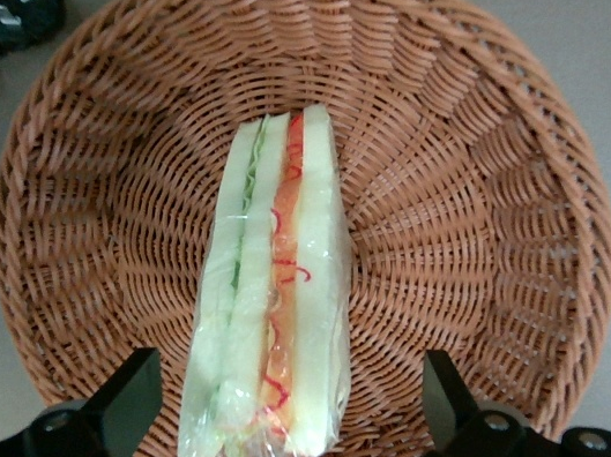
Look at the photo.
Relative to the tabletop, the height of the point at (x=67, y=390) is 5.1 cm.
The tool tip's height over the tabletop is 10.3 cm.
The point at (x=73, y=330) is 3.7 cm above the tabletop.
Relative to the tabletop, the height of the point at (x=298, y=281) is 9.7 cm.
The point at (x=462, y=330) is 1.6 cm above the tabletop.
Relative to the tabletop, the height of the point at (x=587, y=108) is 0.0 cm.
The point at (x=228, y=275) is 9.5 cm above the tabletop.
